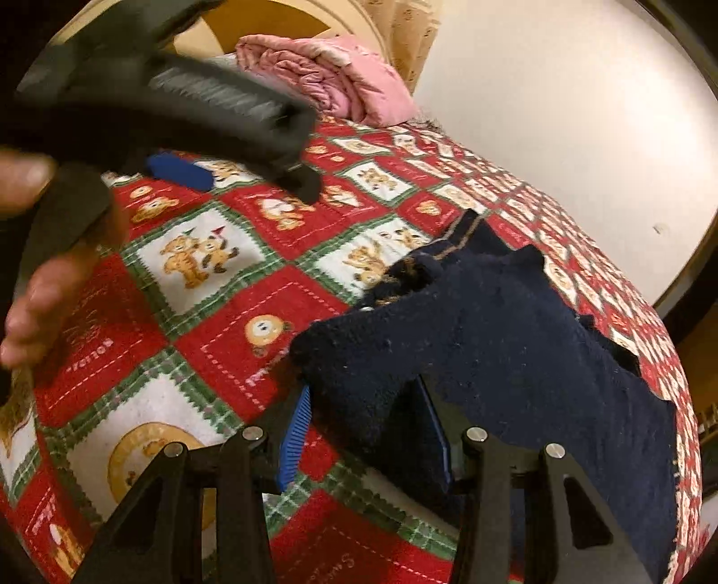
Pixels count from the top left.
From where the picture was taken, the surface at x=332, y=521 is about 9 cm away.
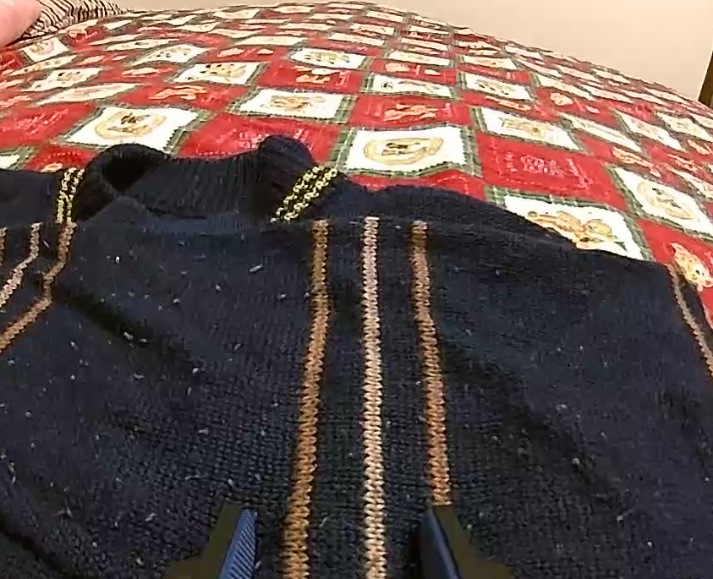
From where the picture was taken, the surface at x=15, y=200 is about 23 cm away.
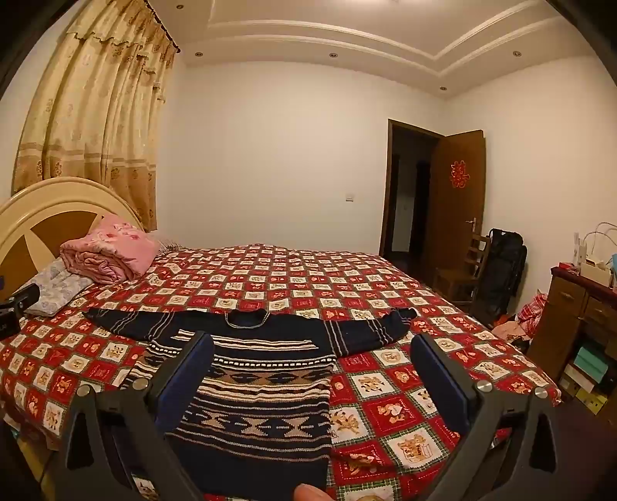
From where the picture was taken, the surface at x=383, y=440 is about 30 cm away.
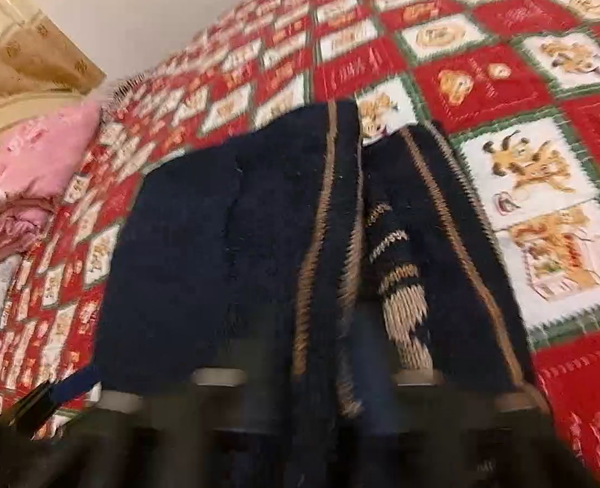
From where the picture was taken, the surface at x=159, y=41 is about 153 cm away.
